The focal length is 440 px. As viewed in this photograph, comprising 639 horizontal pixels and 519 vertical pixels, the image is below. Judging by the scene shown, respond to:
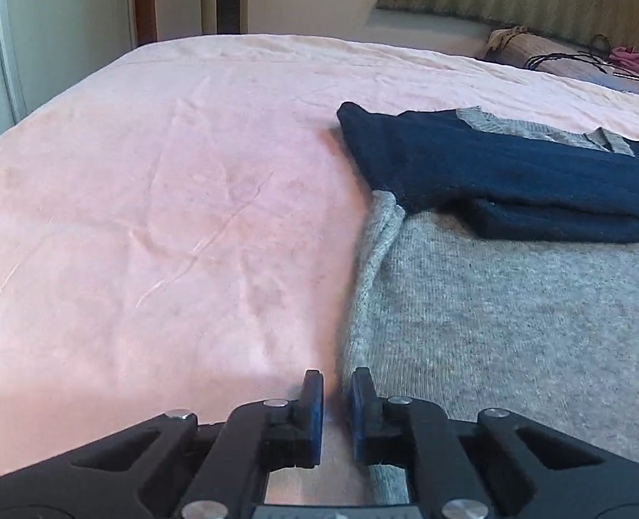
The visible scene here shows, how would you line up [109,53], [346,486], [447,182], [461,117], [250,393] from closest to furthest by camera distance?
1. [346,486]
2. [250,393]
3. [447,182]
4. [461,117]
5. [109,53]

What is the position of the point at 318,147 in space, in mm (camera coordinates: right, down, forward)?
(-1, -83, 321)

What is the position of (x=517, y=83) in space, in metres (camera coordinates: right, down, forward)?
(0.267, -0.243, 0.532)

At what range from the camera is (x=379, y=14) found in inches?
49.10

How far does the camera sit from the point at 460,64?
1.945 ft

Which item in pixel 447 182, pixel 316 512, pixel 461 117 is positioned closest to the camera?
pixel 316 512

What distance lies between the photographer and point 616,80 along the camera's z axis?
0.872 m

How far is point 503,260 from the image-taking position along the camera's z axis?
222 mm

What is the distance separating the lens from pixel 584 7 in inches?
45.04

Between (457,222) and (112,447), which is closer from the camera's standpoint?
(112,447)

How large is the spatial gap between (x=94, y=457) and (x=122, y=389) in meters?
0.087

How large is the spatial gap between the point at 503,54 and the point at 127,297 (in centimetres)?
127.3

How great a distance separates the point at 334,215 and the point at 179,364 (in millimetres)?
126

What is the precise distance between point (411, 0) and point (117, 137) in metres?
1.200

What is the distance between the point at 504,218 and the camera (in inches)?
9.30

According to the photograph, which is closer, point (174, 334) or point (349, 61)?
point (174, 334)

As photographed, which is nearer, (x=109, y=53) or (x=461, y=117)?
(x=461, y=117)

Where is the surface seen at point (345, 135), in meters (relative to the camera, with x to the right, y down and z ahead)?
(0.019, -0.092, 0.322)

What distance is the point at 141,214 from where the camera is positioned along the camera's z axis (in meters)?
0.244

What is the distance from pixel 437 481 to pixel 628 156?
1.347 feet

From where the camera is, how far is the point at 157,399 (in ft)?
0.497

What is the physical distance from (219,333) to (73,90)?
1.390ft

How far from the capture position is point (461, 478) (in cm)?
6.7
